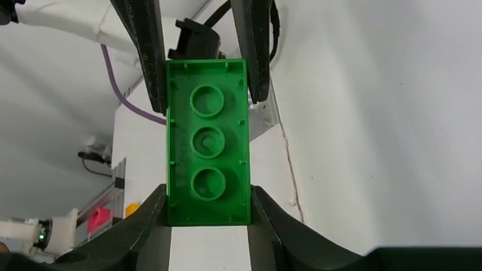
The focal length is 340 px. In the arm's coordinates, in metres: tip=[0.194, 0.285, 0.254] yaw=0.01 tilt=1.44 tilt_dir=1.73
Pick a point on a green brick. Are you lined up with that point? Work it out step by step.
Green brick: at (208, 143)
Going straight down, the gripper lands at: (442, 259)
Error right in the image ≈ 0.020 m (as if seen from straight overhead; perspective puts the point's pixel left of the landing spot)
Error up in the image ≈ 0.011 m
Image right, in the arm's axes = (cos(yaw), sin(yaw)) = (cos(0.01), sin(0.01)) = (1.000, 0.010)
Image up, in the arm's axes = (-sin(yaw), cos(yaw)) = (-0.010, 1.000)
Move = error right × image right + error up × image up = 0.020 × (1.000, 0.010) + 0.011 × (-0.010, 1.000) = (0.020, 0.011) m
Target = tip + move = (0.194, 0.285) + (0.020, 0.011) = (0.214, 0.296) m
Distance to move = √(0.020² + 0.011²) = 0.023 m
Lined up (within 0.02 m)? 0.023 ≥ 0.02, so no
